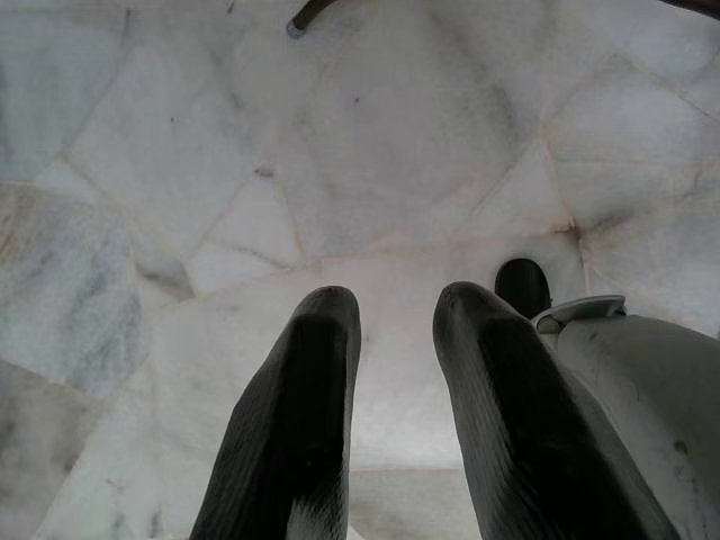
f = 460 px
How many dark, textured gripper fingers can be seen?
Two
Can you tell how far the surface at [125, 438] is from the camera? (in inches) A rough figure will do.
30 inches
How far is the pale marble floor located at [371, 147] located from the surface at [359, 60]? (in inches) A rough figure will do.
5 inches
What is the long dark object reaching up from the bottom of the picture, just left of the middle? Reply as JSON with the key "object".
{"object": "gripper finger"}
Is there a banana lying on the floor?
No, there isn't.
How far is the surface at [615, 43] from where the picture was taken? (in inches) A rough figure will do.
24 inches
